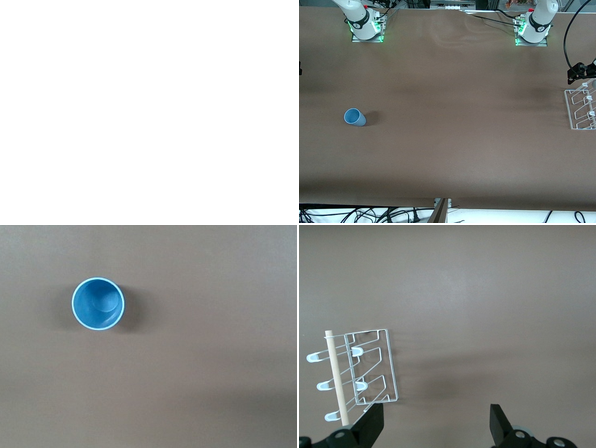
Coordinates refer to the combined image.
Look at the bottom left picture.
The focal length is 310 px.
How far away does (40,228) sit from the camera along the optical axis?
547 millimetres

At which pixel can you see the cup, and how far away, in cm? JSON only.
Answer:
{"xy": [98, 304], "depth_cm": 57.5}

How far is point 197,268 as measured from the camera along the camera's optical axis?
56.6cm

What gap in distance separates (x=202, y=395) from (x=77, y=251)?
0.358m

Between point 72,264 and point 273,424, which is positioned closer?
point 72,264

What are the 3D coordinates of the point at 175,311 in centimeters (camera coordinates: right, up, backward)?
(5.0, 4.5, -58.1)

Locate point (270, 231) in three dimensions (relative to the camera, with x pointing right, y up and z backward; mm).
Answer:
(217, 187, -556)

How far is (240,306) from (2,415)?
50.7cm

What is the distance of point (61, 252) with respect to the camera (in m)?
0.556

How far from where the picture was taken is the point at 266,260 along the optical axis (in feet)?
1.856

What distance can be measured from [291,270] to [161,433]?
15.81 inches

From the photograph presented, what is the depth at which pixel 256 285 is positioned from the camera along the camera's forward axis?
0.574 meters

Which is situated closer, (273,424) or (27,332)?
(27,332)

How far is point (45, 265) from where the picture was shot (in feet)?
1.837

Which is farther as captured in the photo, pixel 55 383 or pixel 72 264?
pixel 55 383

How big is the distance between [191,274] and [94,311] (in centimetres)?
18.6

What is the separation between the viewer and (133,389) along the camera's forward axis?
1.999ft

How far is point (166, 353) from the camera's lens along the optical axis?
0.596m
